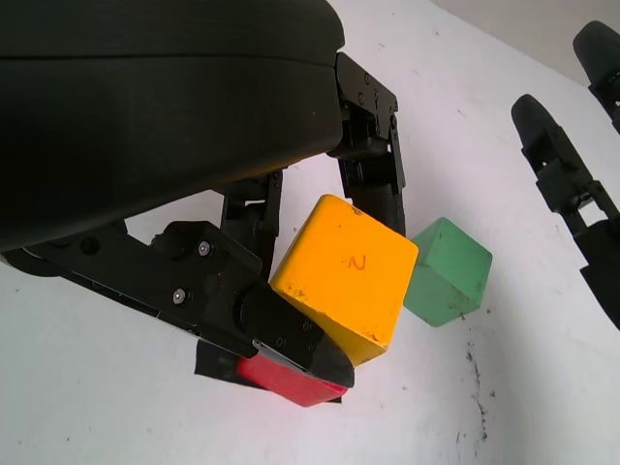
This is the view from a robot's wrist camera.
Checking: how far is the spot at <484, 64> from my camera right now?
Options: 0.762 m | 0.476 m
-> 0.476 m
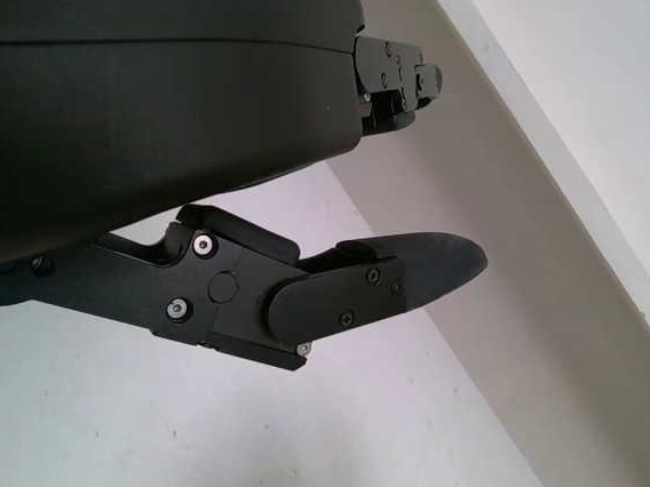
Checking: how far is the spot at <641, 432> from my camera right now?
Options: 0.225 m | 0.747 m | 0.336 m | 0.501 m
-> 0.747 m
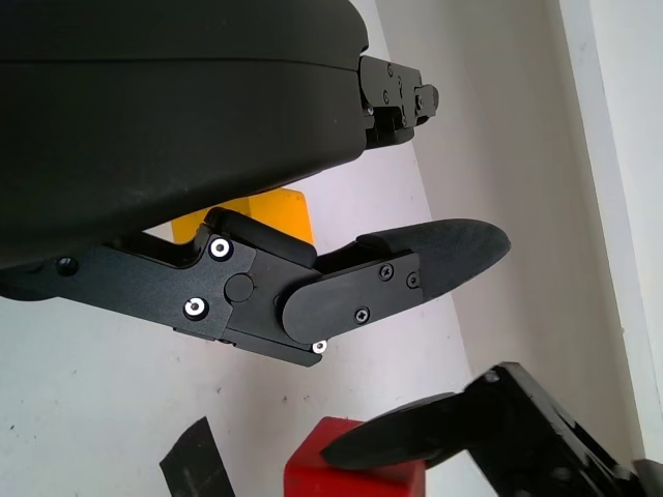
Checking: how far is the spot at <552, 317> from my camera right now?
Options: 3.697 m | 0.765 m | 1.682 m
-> 0.765 m
